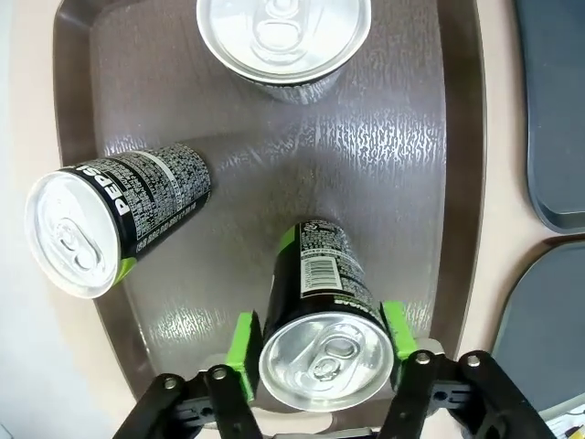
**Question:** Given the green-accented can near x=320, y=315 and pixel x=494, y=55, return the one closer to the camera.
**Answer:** green-accented can near x=320, y=315

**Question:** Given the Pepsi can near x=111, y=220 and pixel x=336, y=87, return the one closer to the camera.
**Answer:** Pepsi can near x=111, y=220

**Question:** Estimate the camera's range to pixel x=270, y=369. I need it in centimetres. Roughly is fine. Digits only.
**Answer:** 11

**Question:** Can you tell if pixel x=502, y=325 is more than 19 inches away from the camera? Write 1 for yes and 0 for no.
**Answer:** 0

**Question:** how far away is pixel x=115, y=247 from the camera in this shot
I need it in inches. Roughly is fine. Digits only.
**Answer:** 4

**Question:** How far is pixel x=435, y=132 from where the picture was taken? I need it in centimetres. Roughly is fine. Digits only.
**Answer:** 20

